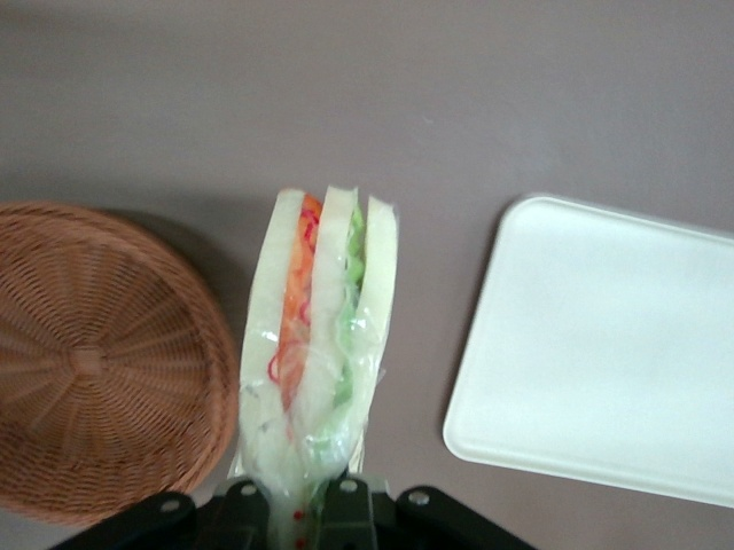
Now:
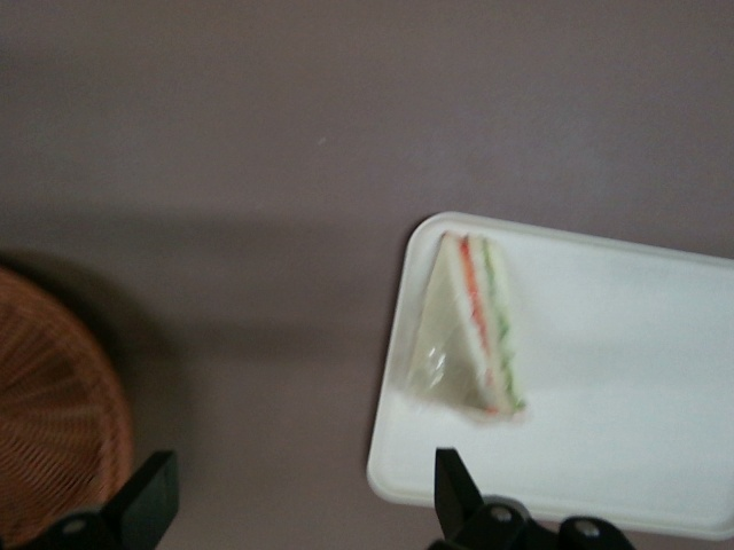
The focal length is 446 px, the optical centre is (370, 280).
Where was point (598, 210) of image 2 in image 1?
[682, 198]
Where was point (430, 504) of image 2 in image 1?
[498, 465]
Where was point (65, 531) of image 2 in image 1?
on the gripper
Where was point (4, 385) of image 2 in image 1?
[118, 334]
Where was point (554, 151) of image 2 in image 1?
[646, 139]
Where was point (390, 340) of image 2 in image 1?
[475, 311]
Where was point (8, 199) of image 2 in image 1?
[128, 160]
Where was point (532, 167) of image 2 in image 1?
[624, 154]
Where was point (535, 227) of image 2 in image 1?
[620, 211]
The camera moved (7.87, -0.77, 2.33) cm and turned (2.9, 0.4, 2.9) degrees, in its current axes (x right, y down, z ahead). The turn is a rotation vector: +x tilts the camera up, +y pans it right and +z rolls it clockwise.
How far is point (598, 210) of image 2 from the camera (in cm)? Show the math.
Same point in image 1: (682, 198)
Lens distortion: small
Corrected for the turn = (682, 198) rotated by (-2.9, -0.4, -2.9) degrees = (671, 206)
Shift in x = 671 - 598 = 73 px
Pixels from centre = 671 - 370 = 301 px
Depth = (focal length * move right - pixels from centre * move ahead) / shift = (446 * 7.87 - 301 * 2.33) / 73 = (3510.02 - 701.33) / 73 = 2808.69 / 73 = 38.5 cm
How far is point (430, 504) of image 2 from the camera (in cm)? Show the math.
Same point in image 1: (498, 465)
Lens distortion: small
Corrected for the turn = (498, 465) rotated by (-2.9, -0.4, -2.9) degrees = (507, 485)
Shift in x = 507 - 430 = 77 px
Pixels from centre = 507 - 370 = 137 px
Depth = (focal length * move right - pixels from centre * move ahead) / shift = (446 * 7.87 - 137 * 2.33) / 77 = (3510.02 - 319.21) / 77 = 3190.81 / 77 = 41.4 cm
